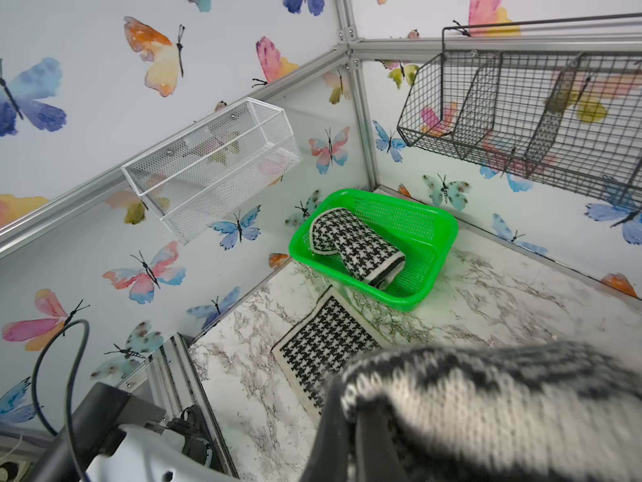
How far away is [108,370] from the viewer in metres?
0.671

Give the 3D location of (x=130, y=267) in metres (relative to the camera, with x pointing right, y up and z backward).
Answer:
(-0.408, -0.054, -0.622)

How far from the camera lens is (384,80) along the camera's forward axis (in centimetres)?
67.4

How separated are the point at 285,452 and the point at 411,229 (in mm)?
528

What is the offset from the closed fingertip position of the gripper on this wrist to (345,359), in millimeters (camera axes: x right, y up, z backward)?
(45, -179, -465)

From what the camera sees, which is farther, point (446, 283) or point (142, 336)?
point (142, 336)

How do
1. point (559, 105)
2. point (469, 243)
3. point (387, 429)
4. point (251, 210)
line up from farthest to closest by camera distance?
point (251, 210) → point (469, 243) → point (559, 105) → point (387, 429)

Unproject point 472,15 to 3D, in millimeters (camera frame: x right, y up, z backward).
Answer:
(265, 367, -445)

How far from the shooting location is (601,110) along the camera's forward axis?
0.371m

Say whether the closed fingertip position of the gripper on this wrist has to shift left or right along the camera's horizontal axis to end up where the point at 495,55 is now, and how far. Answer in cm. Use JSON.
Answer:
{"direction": "right", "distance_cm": 28.1}

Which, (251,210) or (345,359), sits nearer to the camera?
(345,359)

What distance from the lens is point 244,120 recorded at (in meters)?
0.579

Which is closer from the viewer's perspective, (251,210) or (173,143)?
(173,143)

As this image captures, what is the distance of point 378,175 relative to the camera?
3.023 ft

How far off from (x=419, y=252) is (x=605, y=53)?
45.3 cm

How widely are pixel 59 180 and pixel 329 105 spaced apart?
58.7 centimetres

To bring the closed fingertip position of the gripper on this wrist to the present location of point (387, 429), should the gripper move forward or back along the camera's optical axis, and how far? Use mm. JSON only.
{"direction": "back", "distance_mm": 25}

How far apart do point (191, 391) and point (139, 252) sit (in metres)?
0.307

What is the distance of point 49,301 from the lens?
1.822 feet

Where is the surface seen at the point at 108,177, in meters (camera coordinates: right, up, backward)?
(-0.364, 0.103, -0.498)

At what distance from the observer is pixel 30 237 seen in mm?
471

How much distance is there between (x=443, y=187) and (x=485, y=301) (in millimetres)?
316

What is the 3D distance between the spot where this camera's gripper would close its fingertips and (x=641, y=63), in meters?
0.524

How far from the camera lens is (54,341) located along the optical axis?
0.575 metres

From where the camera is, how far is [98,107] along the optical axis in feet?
1.634

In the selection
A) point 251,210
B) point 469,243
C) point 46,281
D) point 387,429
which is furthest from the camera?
point 251,210

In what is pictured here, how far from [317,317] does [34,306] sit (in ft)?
1.752
